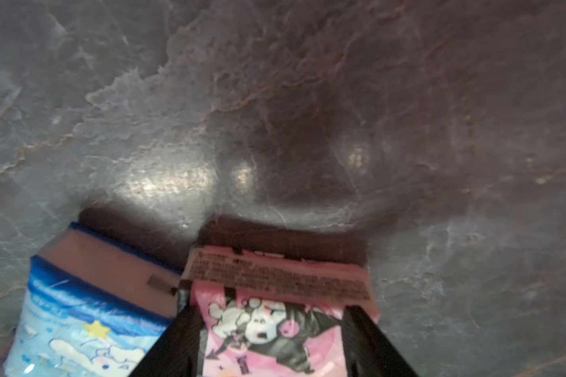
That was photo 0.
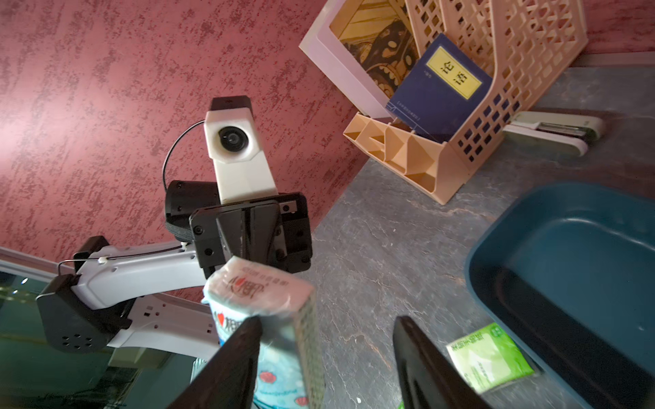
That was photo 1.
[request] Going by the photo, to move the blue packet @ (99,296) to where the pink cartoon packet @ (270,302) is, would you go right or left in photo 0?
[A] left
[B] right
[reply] [B] right
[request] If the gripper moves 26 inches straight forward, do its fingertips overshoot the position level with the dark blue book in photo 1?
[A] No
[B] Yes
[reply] [B] Yes
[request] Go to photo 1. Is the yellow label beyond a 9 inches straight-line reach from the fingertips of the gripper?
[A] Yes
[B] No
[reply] [A] Yes
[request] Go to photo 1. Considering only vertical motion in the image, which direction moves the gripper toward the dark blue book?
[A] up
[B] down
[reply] [A] up
